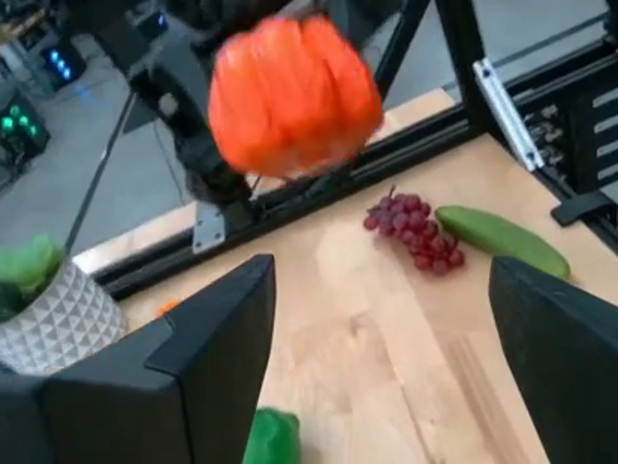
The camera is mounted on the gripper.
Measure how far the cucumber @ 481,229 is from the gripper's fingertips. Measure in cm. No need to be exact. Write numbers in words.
Forty-one centimetres.
